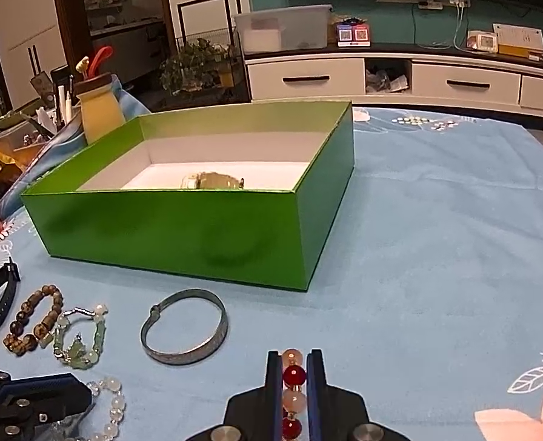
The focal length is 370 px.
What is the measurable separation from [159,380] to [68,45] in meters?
2.873

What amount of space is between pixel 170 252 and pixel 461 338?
20.4 centimetres

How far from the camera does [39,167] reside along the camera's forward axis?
0.479m

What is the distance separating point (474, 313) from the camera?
20.3 centimetres

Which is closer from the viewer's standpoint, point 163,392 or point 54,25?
point 163,392

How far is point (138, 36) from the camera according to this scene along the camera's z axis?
3.283 m

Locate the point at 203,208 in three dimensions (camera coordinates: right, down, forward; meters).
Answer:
(-0.042, -0.008, 0.230)

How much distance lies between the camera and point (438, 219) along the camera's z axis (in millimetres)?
293

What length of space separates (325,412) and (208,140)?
15.58 inches

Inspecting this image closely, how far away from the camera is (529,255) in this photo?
9.36 inches

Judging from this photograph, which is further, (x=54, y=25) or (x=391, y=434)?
(x=54, y=25)

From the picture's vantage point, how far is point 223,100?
1.901 metres

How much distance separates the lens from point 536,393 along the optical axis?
0.145 meters

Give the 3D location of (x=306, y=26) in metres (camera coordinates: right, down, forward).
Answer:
(0.160, -0.983, 1.693)

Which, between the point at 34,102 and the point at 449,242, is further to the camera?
the point at 34,102

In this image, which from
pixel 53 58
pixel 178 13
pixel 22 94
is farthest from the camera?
pixel 22 94

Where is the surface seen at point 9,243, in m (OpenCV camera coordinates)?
(-0.327, 0.017, 0.382)

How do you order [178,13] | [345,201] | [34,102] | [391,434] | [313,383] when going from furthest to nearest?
[178,13]
[34,102]
[345,201]
[313,383]
[391,434]

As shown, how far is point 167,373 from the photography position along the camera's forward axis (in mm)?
200

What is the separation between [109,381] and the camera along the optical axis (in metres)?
0.198

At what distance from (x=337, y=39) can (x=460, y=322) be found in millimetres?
1908

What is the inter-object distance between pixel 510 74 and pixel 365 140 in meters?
1.670

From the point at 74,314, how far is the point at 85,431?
10.9 cm
